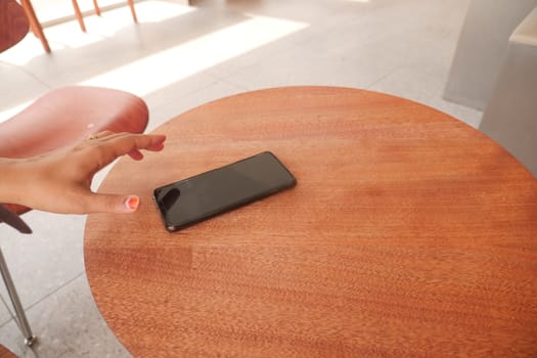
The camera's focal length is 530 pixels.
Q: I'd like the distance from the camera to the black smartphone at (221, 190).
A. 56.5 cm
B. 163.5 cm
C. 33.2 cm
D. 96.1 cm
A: A.
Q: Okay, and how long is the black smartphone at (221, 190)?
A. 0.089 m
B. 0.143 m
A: B.
